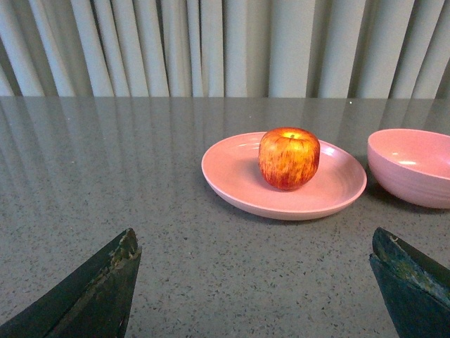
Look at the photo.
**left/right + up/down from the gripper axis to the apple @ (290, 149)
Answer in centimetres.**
It's 6 centimetres right and 6 centimetres down in the gripper's frame.

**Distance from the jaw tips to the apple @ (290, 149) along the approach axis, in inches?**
About 7 inches along the axis.

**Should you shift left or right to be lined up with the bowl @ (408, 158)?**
I'd say right.

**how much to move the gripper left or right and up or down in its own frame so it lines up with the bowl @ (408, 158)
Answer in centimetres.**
In the tool frame, pointing the fingers straight at the bowl @ (408, 158) calls for a shift of 24 centimetres right and 10 centimetres down.

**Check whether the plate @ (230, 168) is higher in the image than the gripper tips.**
Yes.

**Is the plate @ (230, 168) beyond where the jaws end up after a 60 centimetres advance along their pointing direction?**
No.

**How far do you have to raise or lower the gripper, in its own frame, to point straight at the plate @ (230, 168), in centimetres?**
Go 11 centimetres down.

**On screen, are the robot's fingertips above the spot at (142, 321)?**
Yes.

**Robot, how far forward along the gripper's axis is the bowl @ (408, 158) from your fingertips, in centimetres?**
About 25 centimetres along the axis.

